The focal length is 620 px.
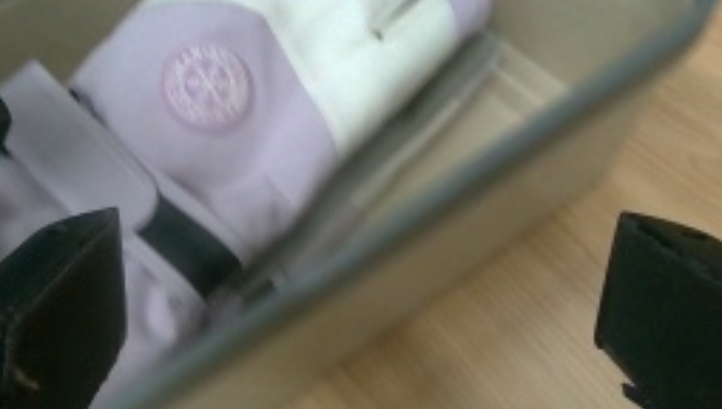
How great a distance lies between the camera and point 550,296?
0.749 feet

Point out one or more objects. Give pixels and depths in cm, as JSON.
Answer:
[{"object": "glove", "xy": [268, 92], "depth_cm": 20.3}, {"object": "bin", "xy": [584, 117], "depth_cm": 17.5}]

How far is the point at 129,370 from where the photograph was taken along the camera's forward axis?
0.162 metres

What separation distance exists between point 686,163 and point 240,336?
196 millimetres

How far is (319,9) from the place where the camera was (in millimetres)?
214

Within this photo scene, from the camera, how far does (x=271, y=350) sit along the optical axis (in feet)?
0.545

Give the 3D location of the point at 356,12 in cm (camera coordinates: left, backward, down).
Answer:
(0.2, -21.6, -6.6)

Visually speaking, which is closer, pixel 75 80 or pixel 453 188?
pixel 453 188

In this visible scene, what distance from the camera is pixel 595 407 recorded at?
20.7 centimetres

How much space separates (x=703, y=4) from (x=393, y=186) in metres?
0.120

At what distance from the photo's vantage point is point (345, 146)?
20.6cm

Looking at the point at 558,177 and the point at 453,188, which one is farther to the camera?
the point at 558,177

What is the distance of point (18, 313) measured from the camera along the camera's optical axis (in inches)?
2.49

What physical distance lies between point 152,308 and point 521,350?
12.7cm

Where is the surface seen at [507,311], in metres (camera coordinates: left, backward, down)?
(-0.052, -0.227, 0.038)

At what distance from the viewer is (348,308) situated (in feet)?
0.585

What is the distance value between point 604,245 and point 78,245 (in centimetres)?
20.3

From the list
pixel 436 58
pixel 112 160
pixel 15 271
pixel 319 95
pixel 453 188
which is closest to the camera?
pixel 15 271
